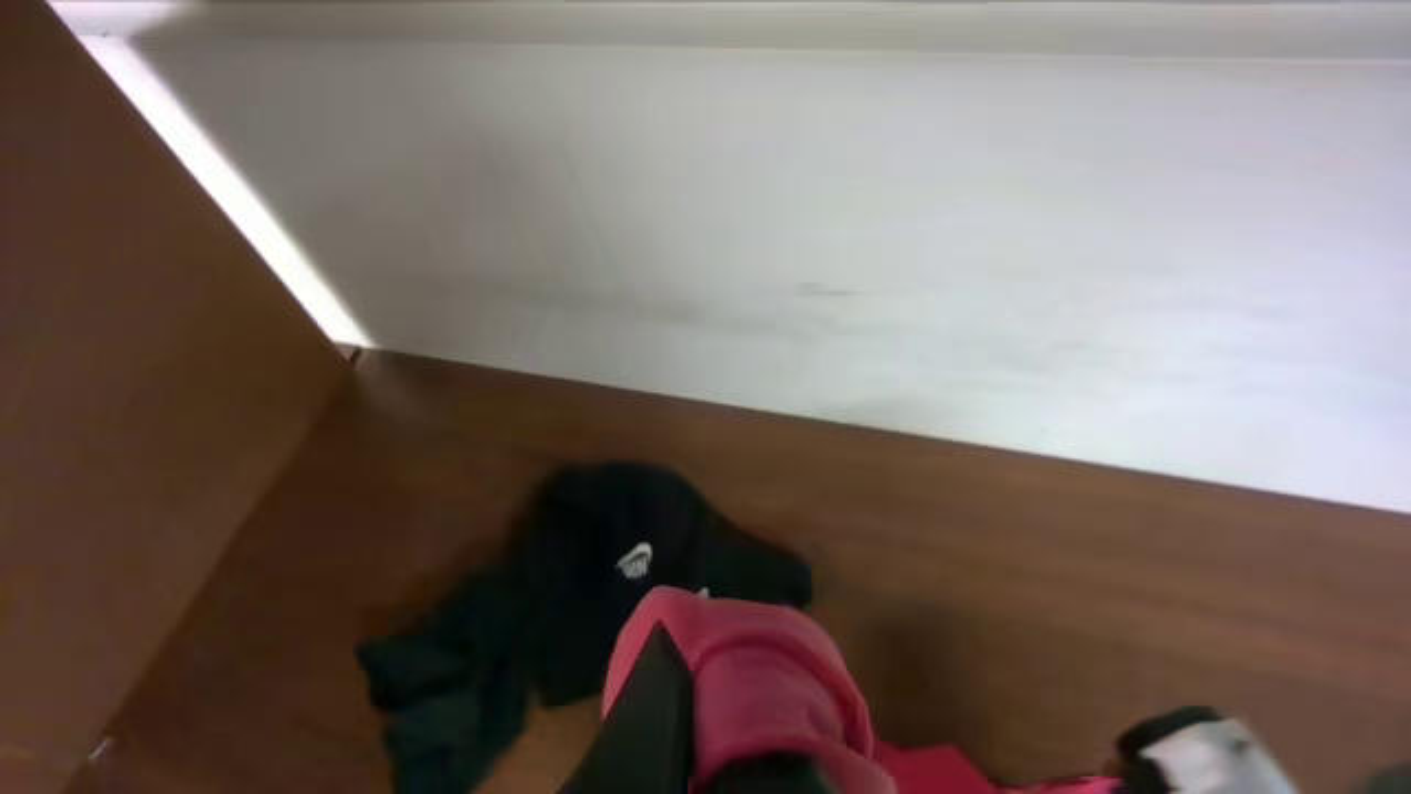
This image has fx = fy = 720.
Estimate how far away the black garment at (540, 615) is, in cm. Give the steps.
True size ≈ 29.7 cm
Edges: (377, 705), (721, 516)
Size in the image = sqrt((721 - 377)^2 + (705 - 516)^2) = 393 px
Distance from the camera = focal length * true size / size in the image = 720 * 29.7 / 393 = 54.4 cm
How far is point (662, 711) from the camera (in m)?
0.068
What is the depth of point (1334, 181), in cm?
36.2
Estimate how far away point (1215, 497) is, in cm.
57.6
